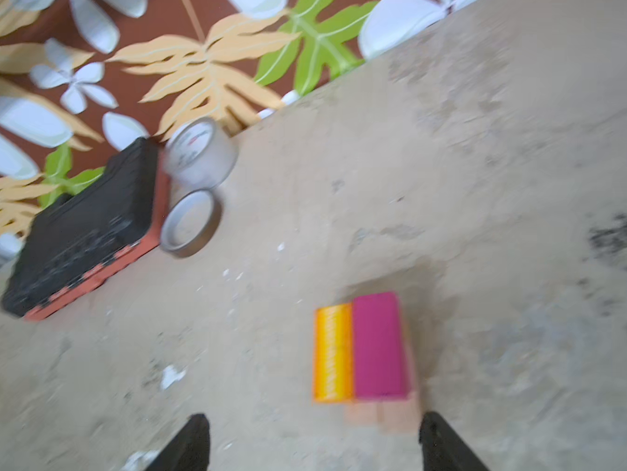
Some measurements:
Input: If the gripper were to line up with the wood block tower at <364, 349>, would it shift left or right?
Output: right
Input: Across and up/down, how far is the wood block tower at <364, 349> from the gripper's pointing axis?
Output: right by 3.4 centimeters, down by 5.0 centimeters
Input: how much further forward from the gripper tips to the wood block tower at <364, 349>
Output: 8.6 centimeters
